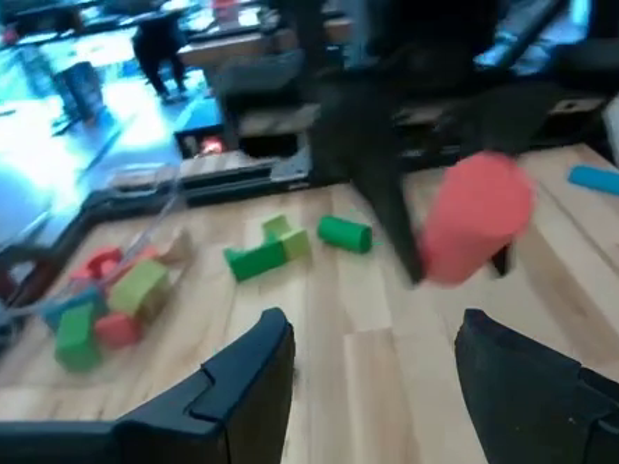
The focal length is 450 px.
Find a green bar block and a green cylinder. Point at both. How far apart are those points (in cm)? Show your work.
Green bar block: at (251, 262), depth ≈ 49.2 cm
Green cylinder: at (345, 234), depth ≈ 49.9 cm
Difference across the image ≈ 10.6 cm
Depth difference = 49.9 - 49.2 = 0.7 cm
Straight-line distance = √(difference across the image² + depth difference²) = √(10.6² + 0.7²) = 10.6 cm
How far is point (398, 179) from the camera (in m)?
0.18
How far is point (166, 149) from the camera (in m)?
3.18
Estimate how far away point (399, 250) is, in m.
0.18
